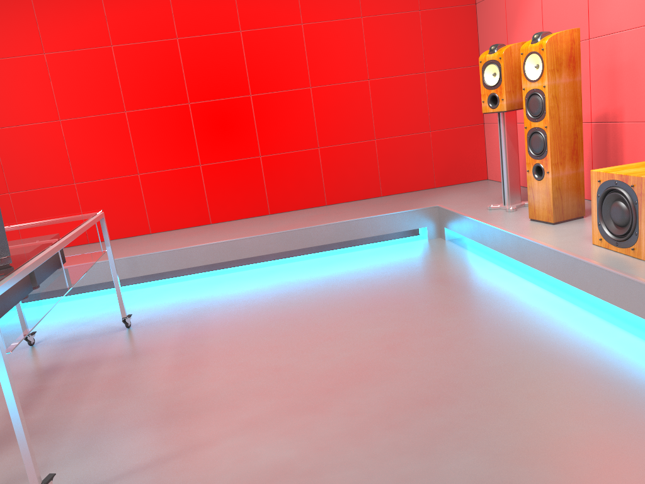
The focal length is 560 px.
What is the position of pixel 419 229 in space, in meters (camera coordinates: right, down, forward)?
(0.76, -0.10, 4.38)

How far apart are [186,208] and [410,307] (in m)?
2.45

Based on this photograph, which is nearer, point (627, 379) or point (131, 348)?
point (627, 379)

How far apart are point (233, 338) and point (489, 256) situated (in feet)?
5.79

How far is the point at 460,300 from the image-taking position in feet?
9.49

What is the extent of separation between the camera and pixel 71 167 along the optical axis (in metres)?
4.44

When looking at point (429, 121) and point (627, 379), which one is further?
point (429, 121)

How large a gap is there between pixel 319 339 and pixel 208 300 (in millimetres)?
1084

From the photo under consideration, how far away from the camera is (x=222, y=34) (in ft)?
14.6

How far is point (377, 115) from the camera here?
15.7 feet

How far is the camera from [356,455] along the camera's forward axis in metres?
1.72

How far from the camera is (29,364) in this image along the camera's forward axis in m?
2.84

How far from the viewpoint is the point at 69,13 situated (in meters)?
4.22

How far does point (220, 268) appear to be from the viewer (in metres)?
4.20

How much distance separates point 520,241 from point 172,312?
2037 mm

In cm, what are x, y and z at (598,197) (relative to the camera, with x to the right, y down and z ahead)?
(128, -21, 259)

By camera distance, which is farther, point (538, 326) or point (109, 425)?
point (538, 326)

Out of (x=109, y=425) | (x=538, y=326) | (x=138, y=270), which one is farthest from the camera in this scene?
(x=138, y=270)

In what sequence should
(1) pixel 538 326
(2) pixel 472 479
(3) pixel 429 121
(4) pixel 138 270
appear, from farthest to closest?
(3) pixel 429 121 > (4) pixel 138 270 > (1) pixel 538 326 > (2) pixel 472 479

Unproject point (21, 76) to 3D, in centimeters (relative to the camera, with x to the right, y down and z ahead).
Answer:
(-229, -126, 425)

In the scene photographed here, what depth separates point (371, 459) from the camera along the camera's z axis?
5.57ft

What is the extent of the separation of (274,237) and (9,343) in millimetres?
2411

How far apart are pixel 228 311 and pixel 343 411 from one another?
1393 millimetres
